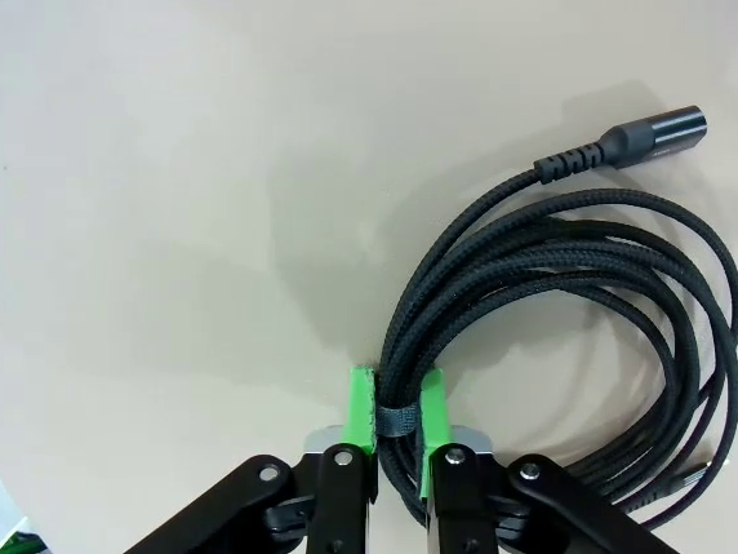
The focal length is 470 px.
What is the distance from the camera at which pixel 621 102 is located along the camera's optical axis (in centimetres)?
12.0

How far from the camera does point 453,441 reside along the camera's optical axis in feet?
0.358

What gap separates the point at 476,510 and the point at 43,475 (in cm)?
22.9

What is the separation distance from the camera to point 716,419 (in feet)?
0.476

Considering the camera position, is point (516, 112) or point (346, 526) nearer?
point (346, 526)

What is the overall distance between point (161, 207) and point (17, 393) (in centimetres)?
13.1

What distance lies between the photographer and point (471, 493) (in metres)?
0.089

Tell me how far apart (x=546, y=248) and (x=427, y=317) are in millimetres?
38

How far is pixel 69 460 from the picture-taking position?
180 mm

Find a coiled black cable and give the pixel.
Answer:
[581,345]

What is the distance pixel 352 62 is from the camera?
12.4 centimetres

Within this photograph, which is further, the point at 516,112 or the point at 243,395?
the point at 243,395

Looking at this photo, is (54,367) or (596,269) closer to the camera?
(596,269)

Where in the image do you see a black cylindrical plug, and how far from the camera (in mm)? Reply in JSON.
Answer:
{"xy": [656, 134], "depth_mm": 107}

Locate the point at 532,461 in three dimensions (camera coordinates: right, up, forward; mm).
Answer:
(38, -43, 97)

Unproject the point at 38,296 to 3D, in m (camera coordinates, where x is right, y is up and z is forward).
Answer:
(-0.135, -0.007, 0.155)

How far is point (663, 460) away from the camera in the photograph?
0.130 metres

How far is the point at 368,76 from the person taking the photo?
0.410ft
